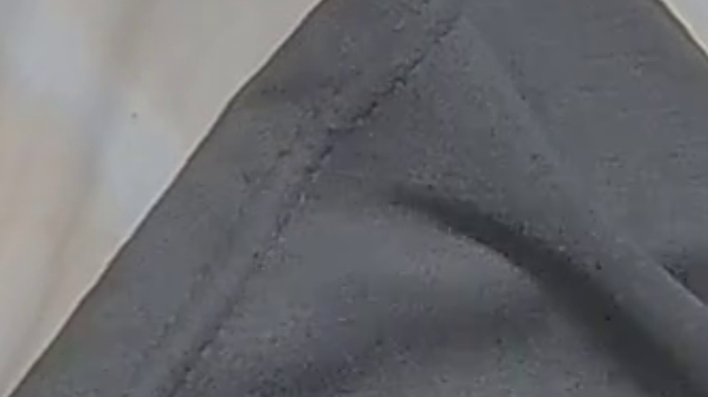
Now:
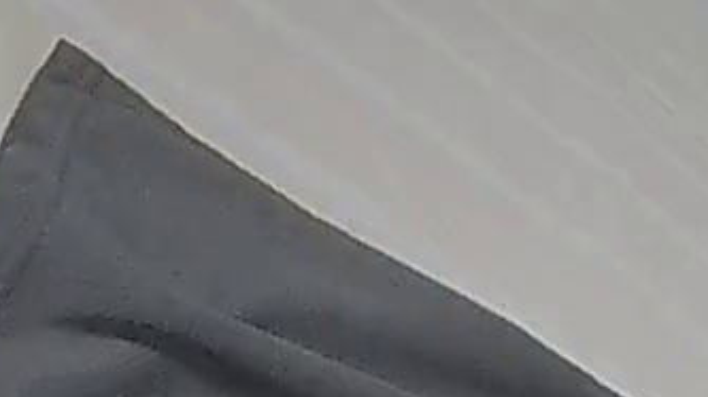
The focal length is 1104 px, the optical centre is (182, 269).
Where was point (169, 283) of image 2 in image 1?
[577, 183]
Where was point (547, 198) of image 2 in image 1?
out of view
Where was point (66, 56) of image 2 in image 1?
out of view
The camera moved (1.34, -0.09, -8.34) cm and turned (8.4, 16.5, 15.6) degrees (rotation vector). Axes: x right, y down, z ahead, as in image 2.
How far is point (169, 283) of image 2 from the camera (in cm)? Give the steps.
Same point in image 1: (577, 183)
Lens distortion: too large to triangulate
Depth ≈ 26.8 cm
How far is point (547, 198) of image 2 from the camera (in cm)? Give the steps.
Same point in image 1: out of view, so can't triangulate
Depth ≈ 45.3 cm
